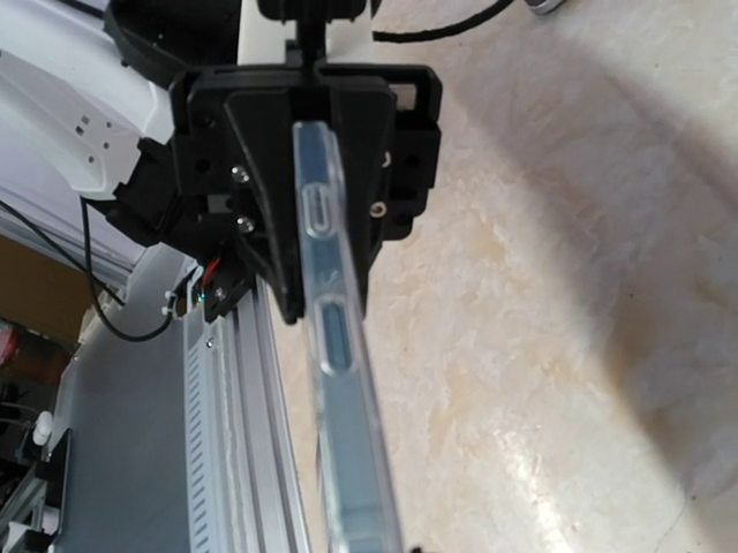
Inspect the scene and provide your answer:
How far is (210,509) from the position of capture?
1.357 ft

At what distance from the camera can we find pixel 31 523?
75.9 cm

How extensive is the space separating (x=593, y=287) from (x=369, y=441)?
19.8 centimetres

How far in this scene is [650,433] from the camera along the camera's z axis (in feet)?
0.693

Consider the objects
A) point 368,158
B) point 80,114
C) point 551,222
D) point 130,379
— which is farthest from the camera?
point 130,379

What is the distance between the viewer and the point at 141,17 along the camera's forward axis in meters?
0.241

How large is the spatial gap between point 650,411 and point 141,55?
0.914 feet

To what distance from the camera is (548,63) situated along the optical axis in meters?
0.349

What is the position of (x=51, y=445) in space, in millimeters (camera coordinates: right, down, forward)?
(-478, 258, 819)

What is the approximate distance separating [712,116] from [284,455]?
0.319 metres

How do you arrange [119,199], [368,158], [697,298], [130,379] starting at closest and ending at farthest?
1. [368,158]
2. [697,298]
3. [119,199]
4. [130,379]

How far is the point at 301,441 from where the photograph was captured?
0.374 m

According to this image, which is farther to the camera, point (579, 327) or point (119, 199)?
point (119, 199)

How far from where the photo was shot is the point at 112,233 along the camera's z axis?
811 mm

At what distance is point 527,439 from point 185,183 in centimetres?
18.2

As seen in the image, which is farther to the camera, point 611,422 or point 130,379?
point 130,379

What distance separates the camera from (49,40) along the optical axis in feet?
0.939

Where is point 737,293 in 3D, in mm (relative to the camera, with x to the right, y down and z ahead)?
(146, 6, 207)

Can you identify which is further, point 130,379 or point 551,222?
point 130,379

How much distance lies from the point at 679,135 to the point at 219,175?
210 millimetres

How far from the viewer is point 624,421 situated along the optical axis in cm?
22.2

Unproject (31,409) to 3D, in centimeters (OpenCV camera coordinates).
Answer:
(-189.9, 76.1, 305.9)

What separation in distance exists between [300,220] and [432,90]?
0.104 meters
